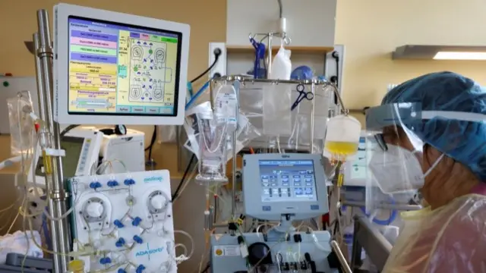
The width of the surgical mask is 14.4 centimetres.
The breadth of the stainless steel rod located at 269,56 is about 1.4 centimetres.
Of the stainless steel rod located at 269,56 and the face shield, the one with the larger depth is the stainless steel rod.
